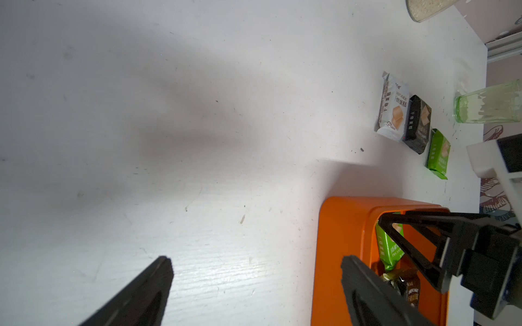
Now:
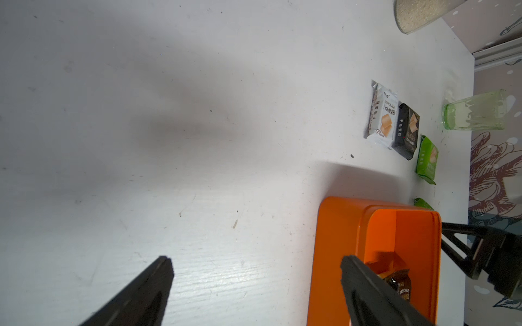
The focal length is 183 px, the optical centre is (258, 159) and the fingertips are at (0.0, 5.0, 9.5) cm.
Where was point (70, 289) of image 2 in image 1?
[73, 286]
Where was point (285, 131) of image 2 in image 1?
[293, 123]
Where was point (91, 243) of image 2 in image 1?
[94, 238]
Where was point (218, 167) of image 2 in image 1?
[225, 160]
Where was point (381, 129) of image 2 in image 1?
[393, 121]
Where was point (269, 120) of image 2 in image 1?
[277, 112]
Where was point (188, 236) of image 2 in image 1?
[195, 231]
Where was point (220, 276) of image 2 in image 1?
[228, 273]
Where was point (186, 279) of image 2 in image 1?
[192, 276]
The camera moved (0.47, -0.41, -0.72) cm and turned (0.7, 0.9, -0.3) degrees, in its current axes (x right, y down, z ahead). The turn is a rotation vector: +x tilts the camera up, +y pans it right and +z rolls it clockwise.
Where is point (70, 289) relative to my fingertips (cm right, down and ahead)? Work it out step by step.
In image 1: (73, 286)
Lens distortion: small
Corrected for the turn = (73, 286) rotated by (-0.7, -0.9, 0.3) degrees = (65, 290)
Shift in x = 65 − 70 = -5 px, too small to triangulate
Depth ≈ 12.0 cm
Right of the camera ≈ -12.4 cm
Down from the camera ≈ 8.0 cm
Offset = (right, down, depth) − fingertips = (-12.4, 8.0, 12.0) − (0.0, 5.0, 9.5) = (-12.4, 3.0, 2.5) cm
Would closing now pinch that exact spot? no
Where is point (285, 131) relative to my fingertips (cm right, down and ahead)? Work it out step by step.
In image 1: (293, 123)
Lens distortion: small
Corrected for the turn = (293, 123) rotated by (-0.7, -0.9, 0.3) degrees = (290, 126)
Shift in x = 290 − 285 = 5 px, too small to triangulate
Depth ≈ 20.4 cm
Right of the camera = (x − centre x) × depth ÷ focal length = (285 − 258) × 20.4 ÷ 183 = 3.0 cm
Down from the camera = (y − centre y) × depth ÷ focal length = (131 − 159) × 20.4 ÷ 183 = -3.1 cm
Offset = (right, down, depth) − fingertips = (3.0, -3.1, 20.4) − (0.0, 5.0, 9.5) = (3.0, -8.1, 10.9) cm
Would closing now pinch that exact spot? no
